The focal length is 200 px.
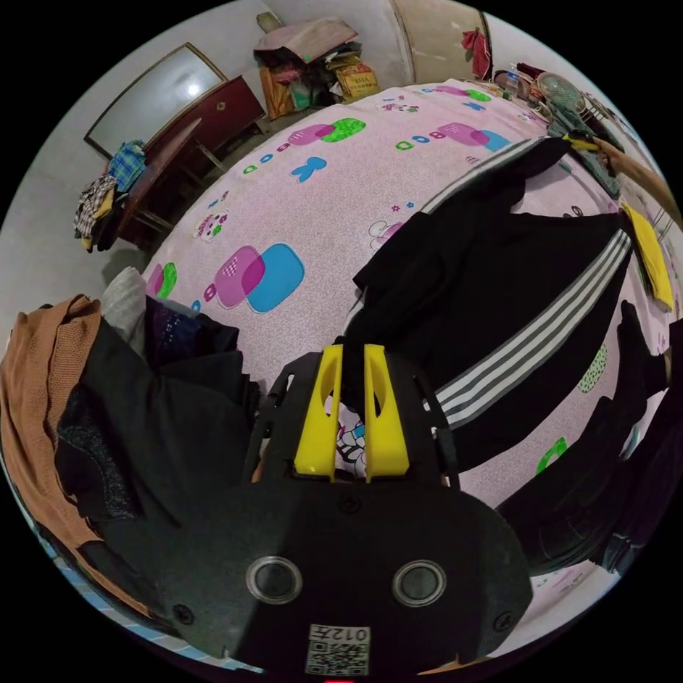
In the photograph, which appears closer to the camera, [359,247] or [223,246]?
[359,247]

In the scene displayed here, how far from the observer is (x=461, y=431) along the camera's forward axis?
211 mm

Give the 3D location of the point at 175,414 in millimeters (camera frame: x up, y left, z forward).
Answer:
(-59, 138, 129)

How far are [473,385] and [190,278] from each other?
0.571 metres

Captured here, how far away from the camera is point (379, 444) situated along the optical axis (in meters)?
0.067

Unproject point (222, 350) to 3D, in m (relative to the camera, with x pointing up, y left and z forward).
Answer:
(-0.013, 0.189, 0.291)

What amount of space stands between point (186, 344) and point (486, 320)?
0.414 m

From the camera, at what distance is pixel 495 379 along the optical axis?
0.687ft

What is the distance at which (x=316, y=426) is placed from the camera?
74 millimetres

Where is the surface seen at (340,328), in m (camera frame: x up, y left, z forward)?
(0.019, 0.002, 0.277)

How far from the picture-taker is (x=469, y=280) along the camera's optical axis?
0.770ft

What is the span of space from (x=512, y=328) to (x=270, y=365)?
0.349m

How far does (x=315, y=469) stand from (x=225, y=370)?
0.203m

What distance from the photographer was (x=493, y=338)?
0.218 metres

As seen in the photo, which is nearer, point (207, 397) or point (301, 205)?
point (207, 397)

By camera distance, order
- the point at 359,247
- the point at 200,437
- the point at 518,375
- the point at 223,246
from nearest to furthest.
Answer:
the point at 200,437 < the point at 518,375 < the point at 359,247 < the point at 223,246

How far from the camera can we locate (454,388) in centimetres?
22.2

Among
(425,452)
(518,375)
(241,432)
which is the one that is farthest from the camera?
(518,375)

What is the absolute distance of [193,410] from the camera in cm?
14.4

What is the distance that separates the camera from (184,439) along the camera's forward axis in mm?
122

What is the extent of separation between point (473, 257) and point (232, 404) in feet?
1.124

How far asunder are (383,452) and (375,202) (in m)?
0.349
